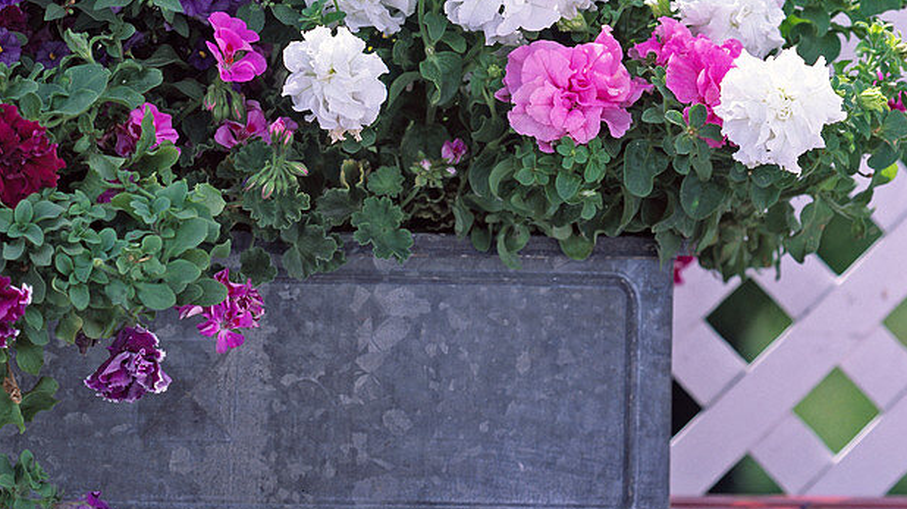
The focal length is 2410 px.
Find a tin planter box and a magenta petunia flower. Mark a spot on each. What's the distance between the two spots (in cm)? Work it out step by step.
Tin planter box: at (373, 420), depth ≈ 143.2 cm
Magenta petunia flower: at (568, 90), depth ≈ 135.8 cm
Difference in the image plane ≈ 22.3 cm
Depth difference = 143.2 - 135.8 = 7.4 cm
Straight-line distance = sqrt(difference in the image plane^2 + depth difference^2) = sqrt(22.3^2 + 7.4^2) = 23.5 cm
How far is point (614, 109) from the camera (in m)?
1.375
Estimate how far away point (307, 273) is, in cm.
141.5
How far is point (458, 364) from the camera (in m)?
1.436
